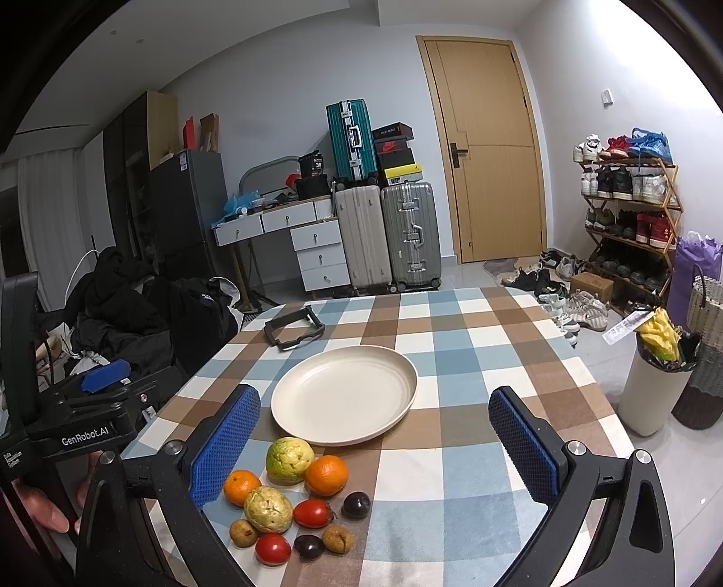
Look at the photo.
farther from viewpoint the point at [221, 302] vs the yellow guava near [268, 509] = the point at [221, 302]
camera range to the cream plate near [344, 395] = 37.0 centimeters
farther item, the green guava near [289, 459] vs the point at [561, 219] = the point at [561, 219]
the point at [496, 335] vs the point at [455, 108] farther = the point at [455, 108]
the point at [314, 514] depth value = 18.8 centimeters
